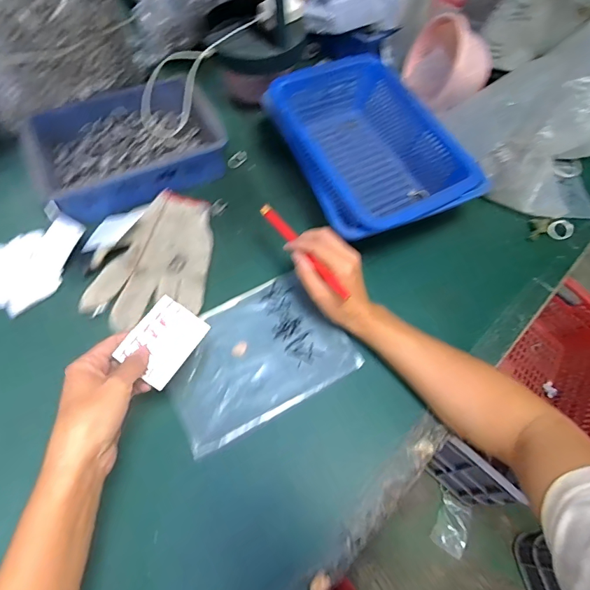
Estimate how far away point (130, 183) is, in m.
0.547
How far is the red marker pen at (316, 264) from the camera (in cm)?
45.8
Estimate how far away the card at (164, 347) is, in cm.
37.9
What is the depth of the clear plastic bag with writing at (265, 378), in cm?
45.6
